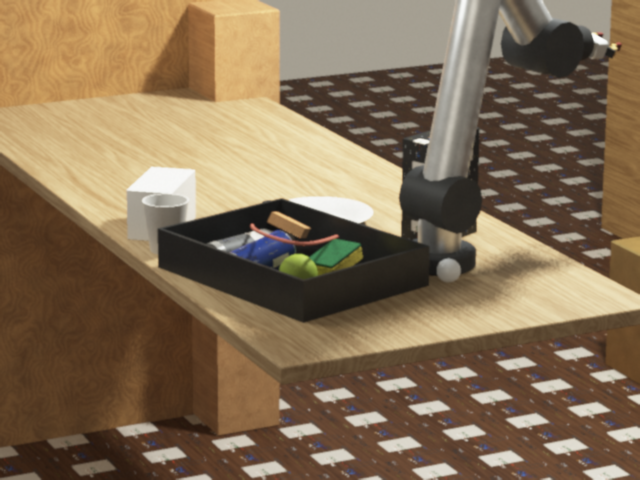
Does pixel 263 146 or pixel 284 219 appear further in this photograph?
pixel 263 146

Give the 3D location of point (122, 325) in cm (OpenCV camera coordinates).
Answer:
(-48.6, 21.0, 553.9)

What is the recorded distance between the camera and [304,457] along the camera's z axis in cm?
543.8

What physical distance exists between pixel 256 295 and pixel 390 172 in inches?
35.04

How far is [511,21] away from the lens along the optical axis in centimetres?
407.6

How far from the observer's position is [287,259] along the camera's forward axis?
155.26 inches

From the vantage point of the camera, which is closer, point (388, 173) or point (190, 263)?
point (190, 263)

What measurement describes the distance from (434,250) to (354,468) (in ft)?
4.573

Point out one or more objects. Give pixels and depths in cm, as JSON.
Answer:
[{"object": "box", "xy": [288, 225], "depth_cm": 413.0}, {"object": "sponge", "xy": [336, 256], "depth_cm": 401.4}]

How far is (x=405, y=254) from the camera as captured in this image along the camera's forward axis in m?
3.967

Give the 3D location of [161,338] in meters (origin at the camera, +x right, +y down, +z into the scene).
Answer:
(-0.394, 0.245, 5.597)

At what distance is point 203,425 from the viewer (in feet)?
18.466

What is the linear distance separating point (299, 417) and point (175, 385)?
323 millimetres

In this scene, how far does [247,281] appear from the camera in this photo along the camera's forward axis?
3.928 meters

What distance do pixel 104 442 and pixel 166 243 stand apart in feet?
5.047

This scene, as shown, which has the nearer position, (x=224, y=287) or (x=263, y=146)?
(x=224, y=287)

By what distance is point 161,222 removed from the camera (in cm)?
416.1

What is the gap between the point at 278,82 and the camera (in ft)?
17.589
